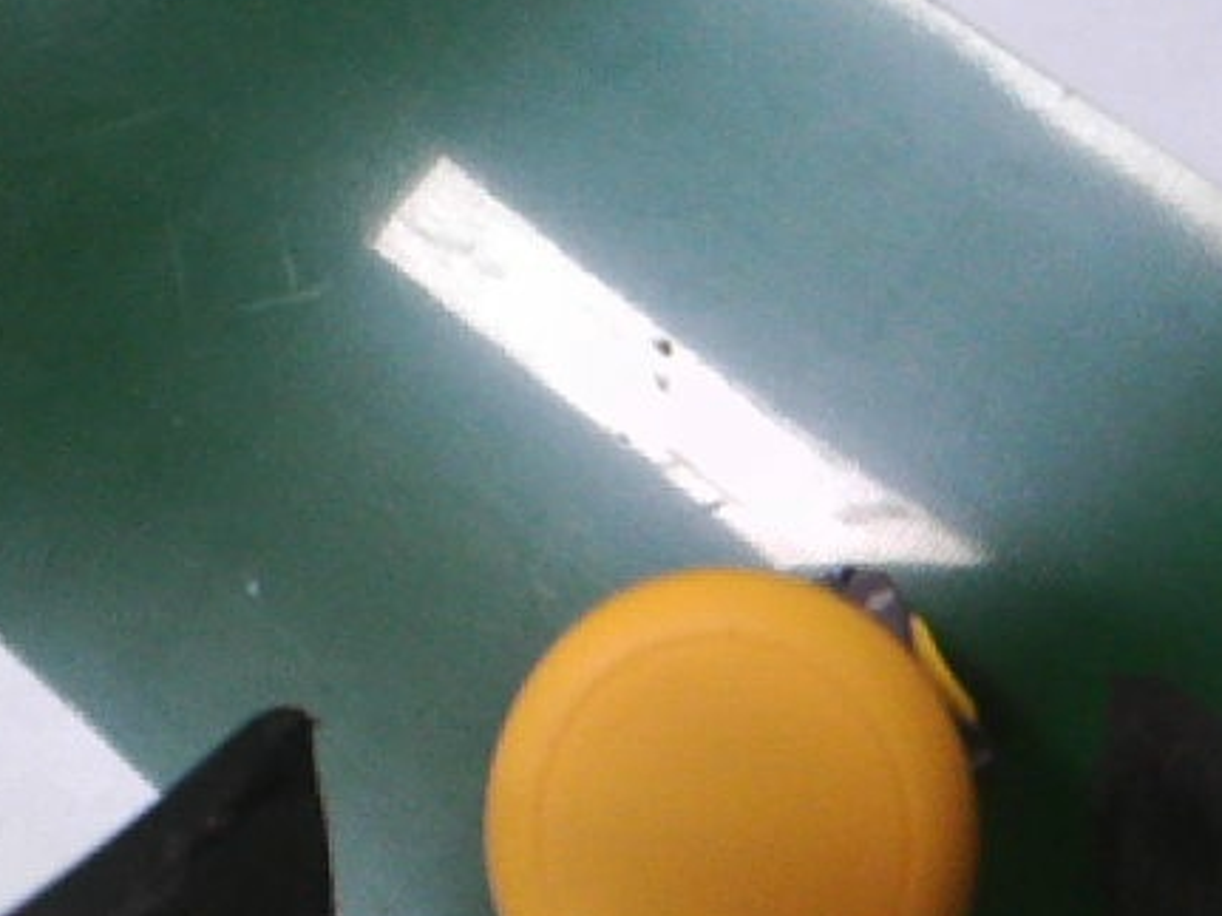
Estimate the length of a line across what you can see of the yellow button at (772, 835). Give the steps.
Real span ≈ 3.8 cm
Opposite edges: (486, 835), (976, 835)
Span in pixels = 976 - 486 = 490 px
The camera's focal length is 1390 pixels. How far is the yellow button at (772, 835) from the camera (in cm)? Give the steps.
Depth = focal length × real span / span in pixels = 1390 × 3.8 / 490 = 10.8 cm
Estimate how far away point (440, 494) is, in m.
0.189
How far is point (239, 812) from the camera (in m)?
0.095
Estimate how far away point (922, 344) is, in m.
0.181
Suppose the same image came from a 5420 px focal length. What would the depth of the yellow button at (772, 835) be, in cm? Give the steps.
Depth = focal length × real span / span in pixels = 5420 × 3.8 / 490 = 42.0 cm
